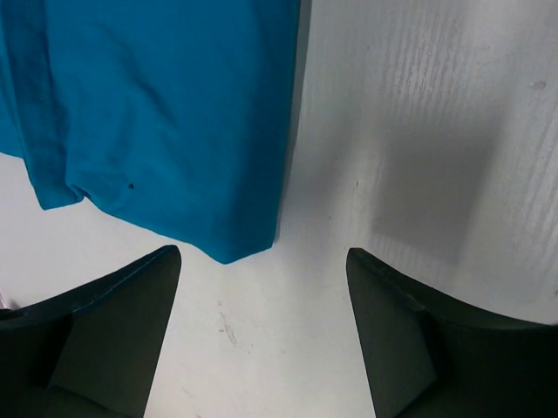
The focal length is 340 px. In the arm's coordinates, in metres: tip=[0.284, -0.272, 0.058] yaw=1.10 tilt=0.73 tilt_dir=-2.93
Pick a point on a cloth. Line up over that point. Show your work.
Cloth: at (146, 109)
Going straight down, the gripper lands at: (302, 225)
Offset right in the image ≈ -0.076 m
Offset up in the image ≈ 0.059 m
Image right, in the arm's axes = (cos(yaw), sin(yaw)) = (cos(1.10), sin(1.10)) = (0.454, 0.891)
Image up, in the arm's axes = (-sin(yaw), cos(yaw)) = (-0.891, 0.454)
Move = offset right × image right + offset up × image up = -0.076 × (0.454, 0.891) + 0.059 × (-0.891, 0.454) = (-0.087, -0.041) m
New position = tip + move = (0.284, -0.272) + (-0.087, -0.041) = (0.197, -0.313) m
Length of the move = √((-0.087)² + (-0.041)²) = 0.096 m
Lined up before the move (within 0.02 m)? 0.096 ≥ 0.02, so no
